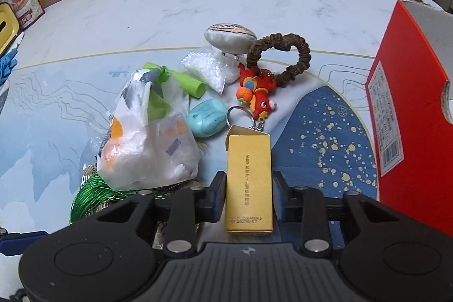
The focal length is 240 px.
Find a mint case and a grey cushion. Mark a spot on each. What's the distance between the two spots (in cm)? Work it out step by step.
Mint case: at (208, 117), depth ~ 20.0 cm
Grey cushion: at (228, 36), depth ~ 19.4 cm
Gap across the image ~ 7.3 cm
Depth gap = 20.0 - 19.4 = 0.6 cm
Distance = sqrt(gap across the image**2 + depth gap**2) = sqrt(7.3**2 + 0.6**2) = 7.3 cm
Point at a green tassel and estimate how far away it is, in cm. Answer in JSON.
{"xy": [93, 194], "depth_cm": 12.2}
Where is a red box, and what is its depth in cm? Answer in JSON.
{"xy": [422, 131], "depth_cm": 12.0}
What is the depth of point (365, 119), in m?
0.213
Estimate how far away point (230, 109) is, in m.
0.206
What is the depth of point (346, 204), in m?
0.081
